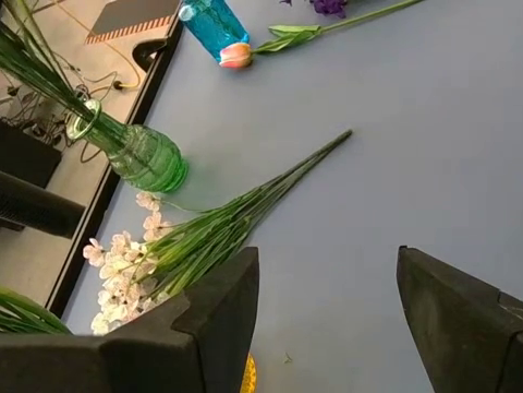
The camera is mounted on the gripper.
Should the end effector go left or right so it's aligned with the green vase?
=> left
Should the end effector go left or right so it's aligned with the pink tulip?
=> left
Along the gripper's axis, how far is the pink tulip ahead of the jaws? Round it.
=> 17 in
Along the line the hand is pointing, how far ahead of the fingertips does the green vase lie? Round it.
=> 12 in
